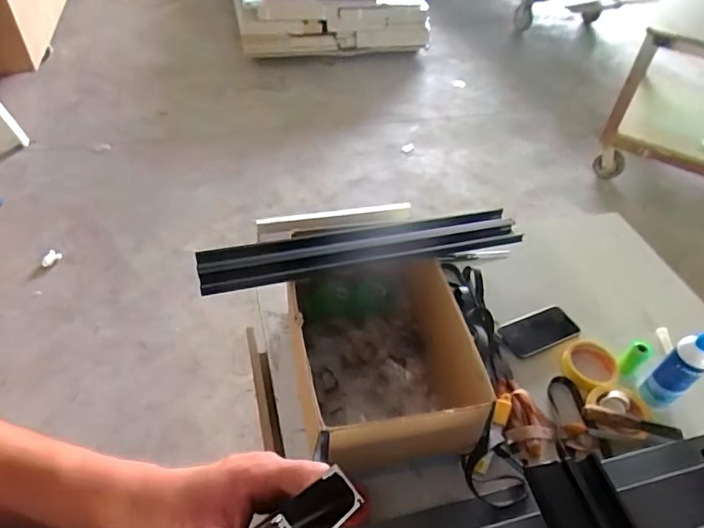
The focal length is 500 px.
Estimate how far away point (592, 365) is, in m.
0.864
